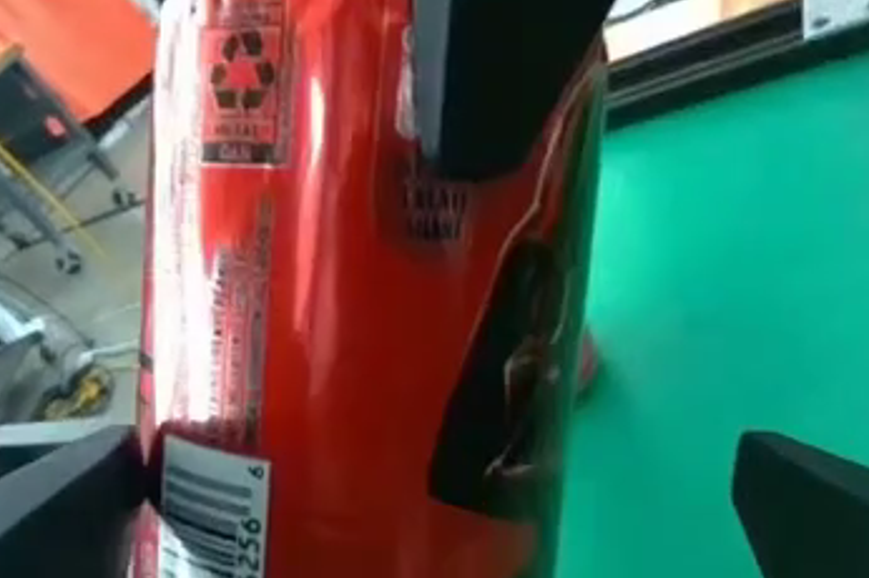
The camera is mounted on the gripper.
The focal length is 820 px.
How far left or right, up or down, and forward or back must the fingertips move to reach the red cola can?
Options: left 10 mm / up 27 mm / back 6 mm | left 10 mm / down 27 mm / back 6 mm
left 10 mm / up 27 mm / back 6 mm
